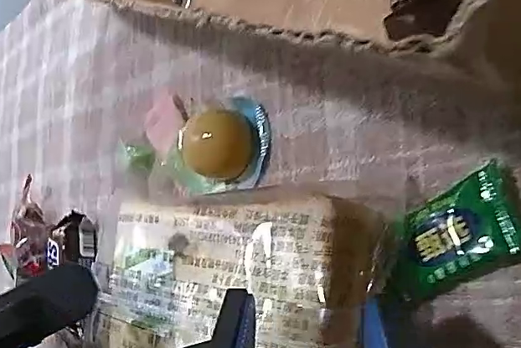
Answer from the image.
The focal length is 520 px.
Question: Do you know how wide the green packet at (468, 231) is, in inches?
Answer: 1 inch.

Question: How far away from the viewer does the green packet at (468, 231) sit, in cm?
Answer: 13 centimeters.

